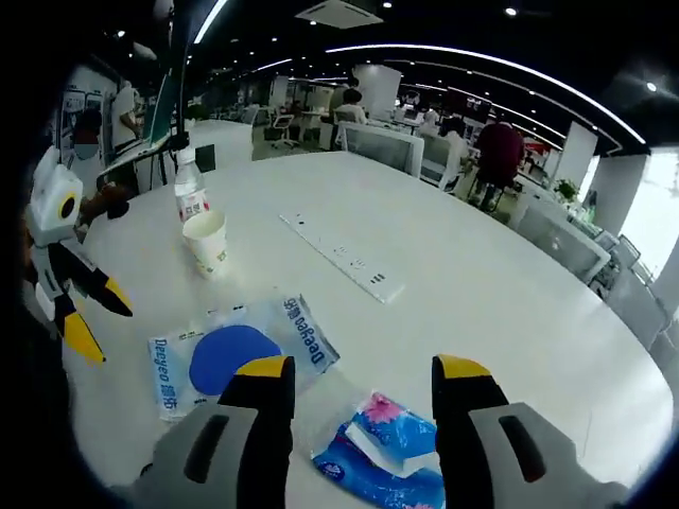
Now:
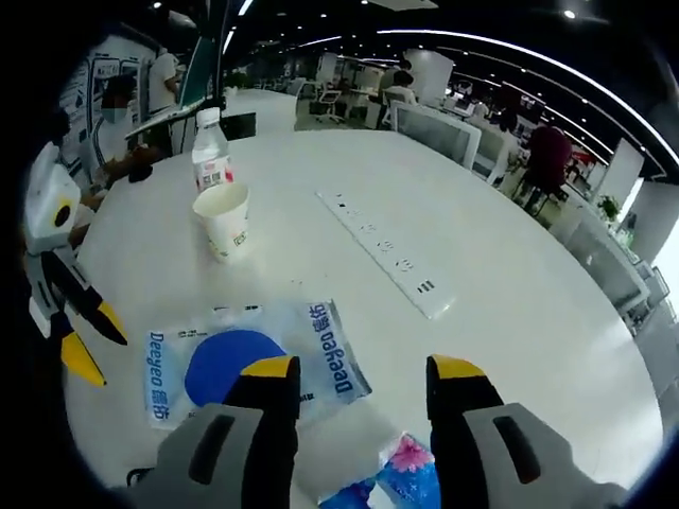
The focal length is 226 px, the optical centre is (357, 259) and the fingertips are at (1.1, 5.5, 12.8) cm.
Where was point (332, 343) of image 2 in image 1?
[304, 324]
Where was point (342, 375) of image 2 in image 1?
[315, 348]
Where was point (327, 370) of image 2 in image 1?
[303, 346]
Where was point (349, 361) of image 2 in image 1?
[319, 336]
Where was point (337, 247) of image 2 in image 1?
[301, 256]
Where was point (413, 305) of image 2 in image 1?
[368, 294]
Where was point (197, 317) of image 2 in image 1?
[194, 321]
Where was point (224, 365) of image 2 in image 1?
[223, 356]
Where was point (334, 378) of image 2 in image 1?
[309, 351]
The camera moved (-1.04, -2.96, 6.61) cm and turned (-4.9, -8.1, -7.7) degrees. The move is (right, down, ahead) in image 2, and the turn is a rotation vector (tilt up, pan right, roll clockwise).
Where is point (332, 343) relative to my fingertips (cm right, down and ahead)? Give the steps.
Same point in image 1: (304, 324)
Lens distortion: small
With the camera's turn undone = (304, 324) rotated by (4.9, 8.1, 7.7) degrees = (331, 297)
Disparity in y = 297 - 343 = -46 px
Pixels from centre = 297 - 259 = 38 px
Depth = (focal length * move down - pixels from centre * move ahead) / disparity = (226 * (-2.96) - 38 * 6.61) / (-46) = (-668.96 - 251.18) / (-46) = -920.14 / (-46) = 20.0 cm
Right of the camera: about -2.3 cm
Down from the camera: about 7.9 cm
Offset = (right, down, depth) - fingertips = (-2.3, 7.9, 20.0) - (1.1, 5.5, 12.8) = (-3.4, 2.4, 7.2) cm
Between the fingers? no
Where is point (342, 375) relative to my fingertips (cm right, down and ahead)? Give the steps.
Same point in image 1: (315, 348)
Lens distortion: too large to triangulate
Depth: about 17.9 cm
Right of the camera: about -1.3 cm
Down from the camera: about 10.3 cm
Offset = (right, down, depth) - fingertips = (-1.3, 10.3, 17.9) - (1.1, 5.5, 12.8) = (-2.4, 4.8, 5.1) cm
Between the fingers? no
